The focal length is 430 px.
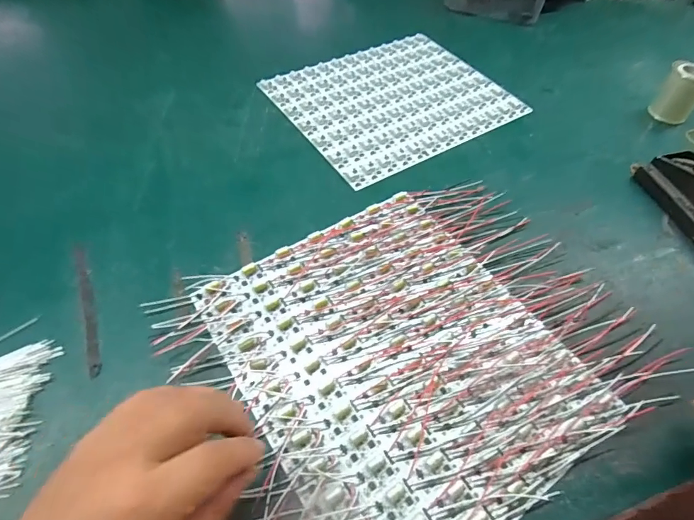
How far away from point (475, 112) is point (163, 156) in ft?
1.29

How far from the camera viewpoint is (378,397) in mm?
334

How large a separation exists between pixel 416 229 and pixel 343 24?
1.905ft

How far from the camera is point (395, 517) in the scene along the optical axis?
0.29 metres

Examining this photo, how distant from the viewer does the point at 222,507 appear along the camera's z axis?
236mm

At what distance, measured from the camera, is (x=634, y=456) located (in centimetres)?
30.6

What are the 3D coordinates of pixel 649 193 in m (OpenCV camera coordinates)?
(0.352, -0.077, 0.470)

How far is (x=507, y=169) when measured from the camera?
19.67 inches

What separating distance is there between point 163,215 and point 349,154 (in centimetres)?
21.4

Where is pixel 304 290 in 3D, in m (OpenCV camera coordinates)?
(-0.038, 0.027, 0.393)

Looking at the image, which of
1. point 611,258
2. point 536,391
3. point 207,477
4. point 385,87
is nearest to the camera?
point 207,477

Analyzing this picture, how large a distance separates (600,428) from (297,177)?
378 mm

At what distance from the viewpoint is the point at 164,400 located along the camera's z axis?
0.24 metres

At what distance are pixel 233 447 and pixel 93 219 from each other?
31.8 cm

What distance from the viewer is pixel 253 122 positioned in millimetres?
552

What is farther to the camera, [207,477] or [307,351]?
[307,351]

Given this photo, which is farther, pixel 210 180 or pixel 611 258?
pixel 210 180

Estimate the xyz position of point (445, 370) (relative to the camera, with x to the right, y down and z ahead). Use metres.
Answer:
(0.081, 0.091, 0.346)

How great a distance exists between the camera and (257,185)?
1.576 ft

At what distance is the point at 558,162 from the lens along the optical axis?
0.50m

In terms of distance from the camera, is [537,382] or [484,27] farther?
[484,27]

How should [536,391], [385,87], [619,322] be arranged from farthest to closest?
[385,87], [619,322], [536,391]

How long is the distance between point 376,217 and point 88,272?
0.27 meters
